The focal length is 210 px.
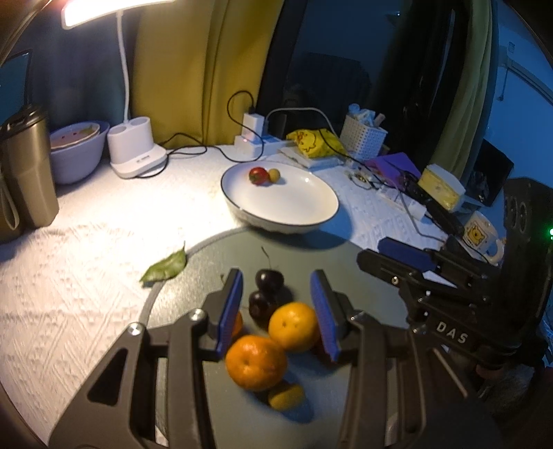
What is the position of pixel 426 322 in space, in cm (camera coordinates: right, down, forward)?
(8.2, 5.4, 8.4)

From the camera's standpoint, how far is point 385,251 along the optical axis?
176 millimetres

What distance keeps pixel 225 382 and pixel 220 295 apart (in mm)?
102

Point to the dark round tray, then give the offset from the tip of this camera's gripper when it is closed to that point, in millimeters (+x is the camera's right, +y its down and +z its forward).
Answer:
(346,263), offset (92, 17, 130)

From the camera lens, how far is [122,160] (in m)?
0.30

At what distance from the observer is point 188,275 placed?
0.651 feet

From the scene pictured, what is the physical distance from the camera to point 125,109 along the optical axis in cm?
26.6

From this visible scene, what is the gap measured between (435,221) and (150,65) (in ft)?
2.27

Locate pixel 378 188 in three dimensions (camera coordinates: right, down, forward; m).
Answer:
(0.242, -0.082, 0.450)

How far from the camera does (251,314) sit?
0.17 meters

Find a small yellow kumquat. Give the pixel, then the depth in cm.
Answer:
[286,396], 11.4 cm

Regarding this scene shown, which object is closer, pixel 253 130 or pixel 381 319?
pixel 381 319

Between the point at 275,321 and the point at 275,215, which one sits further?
the point at 275,215

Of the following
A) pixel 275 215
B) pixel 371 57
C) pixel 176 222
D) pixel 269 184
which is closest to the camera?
pixel 176 222

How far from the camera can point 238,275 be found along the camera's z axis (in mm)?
111

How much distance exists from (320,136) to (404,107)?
76.2cm

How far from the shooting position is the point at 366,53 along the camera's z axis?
0.53 meters

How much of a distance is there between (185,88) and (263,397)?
18.28 inches

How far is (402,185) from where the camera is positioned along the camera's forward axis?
0.44 meters
